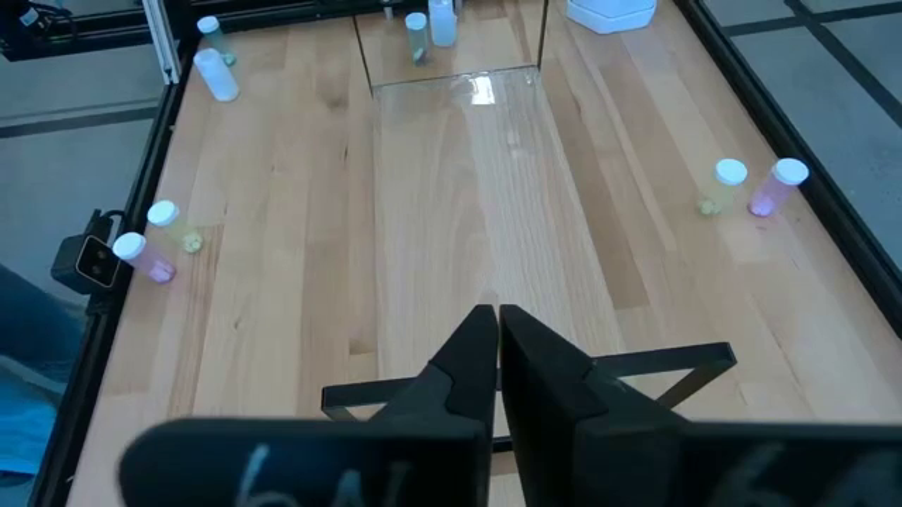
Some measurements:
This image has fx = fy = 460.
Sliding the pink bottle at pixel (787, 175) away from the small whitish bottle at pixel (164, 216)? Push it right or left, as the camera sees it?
Right
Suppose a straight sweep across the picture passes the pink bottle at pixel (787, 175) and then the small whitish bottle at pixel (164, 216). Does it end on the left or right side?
Left
